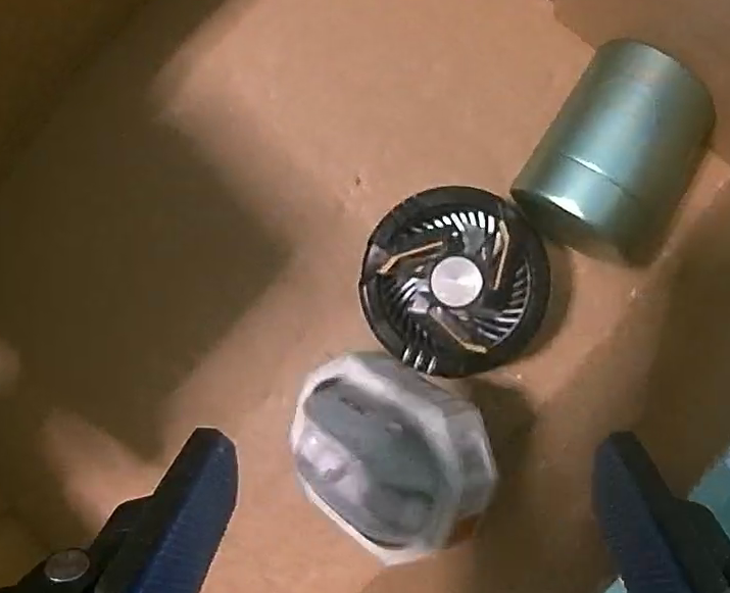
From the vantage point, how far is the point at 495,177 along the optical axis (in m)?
0.21

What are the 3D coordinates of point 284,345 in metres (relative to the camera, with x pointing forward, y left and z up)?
(0.220, 0.028, -0.017)

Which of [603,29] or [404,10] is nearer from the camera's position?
[603,29]

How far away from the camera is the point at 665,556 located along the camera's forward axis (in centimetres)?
7.5

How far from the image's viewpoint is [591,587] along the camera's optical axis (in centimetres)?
10.3

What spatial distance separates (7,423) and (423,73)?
0.22 meters

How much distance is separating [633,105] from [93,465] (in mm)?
233

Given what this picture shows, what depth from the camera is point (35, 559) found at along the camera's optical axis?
0.22 metres

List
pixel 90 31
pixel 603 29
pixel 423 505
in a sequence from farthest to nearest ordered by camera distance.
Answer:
pixel 90 31, pixel 603 29, pixel 423 505

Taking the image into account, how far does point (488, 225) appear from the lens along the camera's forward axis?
184 mm

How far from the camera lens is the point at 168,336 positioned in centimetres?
22.5

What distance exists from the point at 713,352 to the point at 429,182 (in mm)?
116

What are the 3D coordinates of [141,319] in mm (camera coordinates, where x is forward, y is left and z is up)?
(226, 84, -9)

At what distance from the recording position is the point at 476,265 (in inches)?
7.26

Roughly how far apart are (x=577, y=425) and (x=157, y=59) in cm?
20.0

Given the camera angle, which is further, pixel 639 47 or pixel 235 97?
pixel 235 97

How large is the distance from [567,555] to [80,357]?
0.19 metres

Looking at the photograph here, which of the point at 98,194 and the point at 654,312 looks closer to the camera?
the point at 654,312

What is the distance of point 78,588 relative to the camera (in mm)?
71

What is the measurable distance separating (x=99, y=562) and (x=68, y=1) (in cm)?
19.8

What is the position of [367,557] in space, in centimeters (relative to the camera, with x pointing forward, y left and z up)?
(21.8, 0.0, -9.6)

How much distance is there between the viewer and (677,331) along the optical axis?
0.16 metres

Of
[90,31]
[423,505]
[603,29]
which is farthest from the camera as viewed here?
[90,31]
